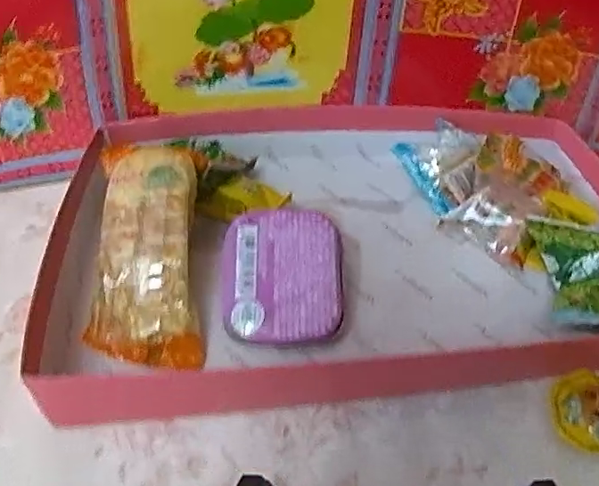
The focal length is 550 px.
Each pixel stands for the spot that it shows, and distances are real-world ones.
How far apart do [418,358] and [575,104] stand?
22.9 centimetres

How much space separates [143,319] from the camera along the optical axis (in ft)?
0.68

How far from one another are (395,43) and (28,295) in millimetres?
225

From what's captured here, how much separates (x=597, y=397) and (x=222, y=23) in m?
0.25

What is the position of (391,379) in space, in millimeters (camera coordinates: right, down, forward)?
(32, 48, 185)

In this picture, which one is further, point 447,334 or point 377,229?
point 377,229

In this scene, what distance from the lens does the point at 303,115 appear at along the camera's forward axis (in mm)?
304

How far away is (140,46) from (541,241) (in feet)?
0.73

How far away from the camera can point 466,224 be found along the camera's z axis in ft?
0.86

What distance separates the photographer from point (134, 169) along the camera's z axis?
23.5cm

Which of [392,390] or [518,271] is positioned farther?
[518,271]

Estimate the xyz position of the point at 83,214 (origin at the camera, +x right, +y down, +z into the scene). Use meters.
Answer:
(-0.107, -0.018, 0.255)

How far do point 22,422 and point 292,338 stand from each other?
114mm

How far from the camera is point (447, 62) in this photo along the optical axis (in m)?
0.29

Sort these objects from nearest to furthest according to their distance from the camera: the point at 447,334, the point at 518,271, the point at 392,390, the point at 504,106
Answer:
the point at 392,390 → the point at 447,334 → the point at 518,271 → the point at 504,106

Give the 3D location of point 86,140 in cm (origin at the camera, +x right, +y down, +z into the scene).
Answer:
(-12.4, -6.3, 29.9)

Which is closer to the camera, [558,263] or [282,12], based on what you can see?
[558,263]

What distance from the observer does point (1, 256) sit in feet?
0.85

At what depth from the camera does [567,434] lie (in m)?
0.17

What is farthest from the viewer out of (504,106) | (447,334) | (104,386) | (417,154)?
(504,106)

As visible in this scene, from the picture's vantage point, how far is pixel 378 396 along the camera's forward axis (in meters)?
0.19

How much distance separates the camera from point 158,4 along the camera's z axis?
0.832 feet

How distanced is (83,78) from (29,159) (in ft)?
0.21
